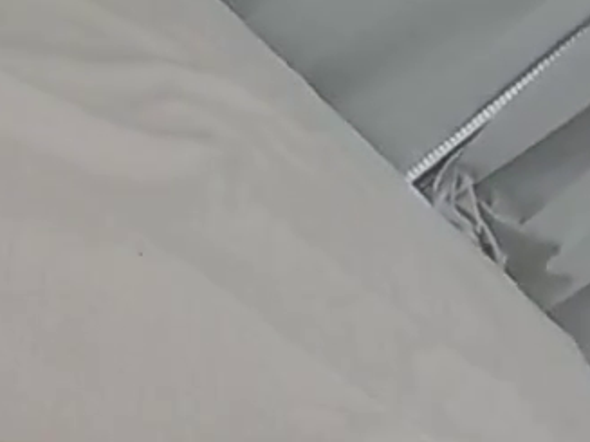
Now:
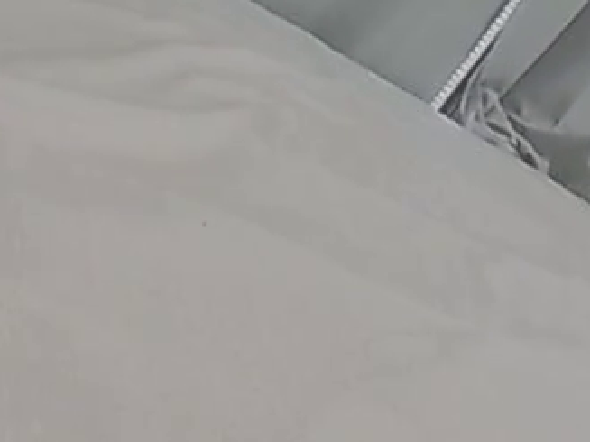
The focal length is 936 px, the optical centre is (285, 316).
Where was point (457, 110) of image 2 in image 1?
[429, 187]
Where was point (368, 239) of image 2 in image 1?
[306, 300]
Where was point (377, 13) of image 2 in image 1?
[375, 74]
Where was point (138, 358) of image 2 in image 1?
[36, 379]
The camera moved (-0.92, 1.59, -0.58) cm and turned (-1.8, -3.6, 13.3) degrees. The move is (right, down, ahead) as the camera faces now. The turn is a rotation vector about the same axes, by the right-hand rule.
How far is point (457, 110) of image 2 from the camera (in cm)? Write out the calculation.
Same point in image 1: (429, 187)
Lens distortion: small
Corrected for the turn = (429, 187) rotated by (1.8, 3.6, -13.3) degrees = (453, 119)
Parallax in y = 119 - 110 = 9 px, too small to triangulate
Depth: about 143.6 cm
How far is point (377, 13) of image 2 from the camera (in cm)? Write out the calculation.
Same point in image 1: (375, 74)
Lens distortion: too large to triangulate
Depth: about 129.0 cm
